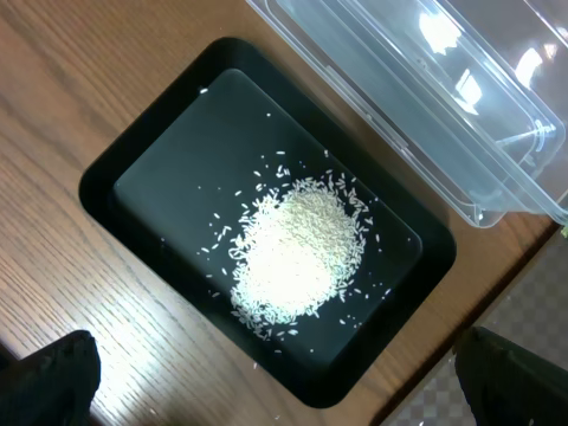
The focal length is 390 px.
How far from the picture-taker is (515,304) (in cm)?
37.3

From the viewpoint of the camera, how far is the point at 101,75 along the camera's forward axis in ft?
1.10

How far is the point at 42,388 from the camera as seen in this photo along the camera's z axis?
0.07 meters

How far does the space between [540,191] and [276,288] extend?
215 millimetres

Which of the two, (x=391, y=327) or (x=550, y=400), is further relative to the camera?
(x=391, y=327)

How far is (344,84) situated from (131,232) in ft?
0.77

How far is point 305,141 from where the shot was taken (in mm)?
355

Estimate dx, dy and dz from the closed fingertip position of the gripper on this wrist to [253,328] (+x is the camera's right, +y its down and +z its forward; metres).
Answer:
(-0.024, 0.069, 0.246)

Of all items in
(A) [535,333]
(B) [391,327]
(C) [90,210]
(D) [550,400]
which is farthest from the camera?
(A) [535,333]

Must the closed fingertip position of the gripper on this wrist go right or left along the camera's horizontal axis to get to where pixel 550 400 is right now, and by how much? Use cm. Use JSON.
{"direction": "right", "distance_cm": 4.9}

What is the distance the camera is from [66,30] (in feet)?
1.10

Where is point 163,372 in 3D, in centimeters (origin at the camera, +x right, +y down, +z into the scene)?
(-10.5, 13.9, 33.0)

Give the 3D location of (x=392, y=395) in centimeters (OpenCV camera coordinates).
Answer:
(10.0, 16.9, 35.5)

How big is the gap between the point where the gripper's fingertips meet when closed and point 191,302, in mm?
244

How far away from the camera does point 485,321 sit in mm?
368

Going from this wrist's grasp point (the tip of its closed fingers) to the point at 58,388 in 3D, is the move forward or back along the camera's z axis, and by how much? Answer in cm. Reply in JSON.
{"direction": "back", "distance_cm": 1.8}

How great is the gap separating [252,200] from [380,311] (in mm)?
156

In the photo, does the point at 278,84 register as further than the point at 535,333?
No

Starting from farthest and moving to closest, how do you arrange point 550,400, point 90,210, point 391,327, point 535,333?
point 535,333
point 391,327
point 90,210
point 550,400

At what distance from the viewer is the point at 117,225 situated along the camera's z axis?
330 mm

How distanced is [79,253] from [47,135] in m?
0.11

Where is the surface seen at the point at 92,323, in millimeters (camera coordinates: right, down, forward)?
(-165, 95, 325)

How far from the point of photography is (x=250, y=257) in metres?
0.34

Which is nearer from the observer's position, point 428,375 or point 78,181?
point 78,181

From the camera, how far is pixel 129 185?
333mm

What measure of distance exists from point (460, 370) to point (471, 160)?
0.24 metres

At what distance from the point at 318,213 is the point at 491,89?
20.9 cm
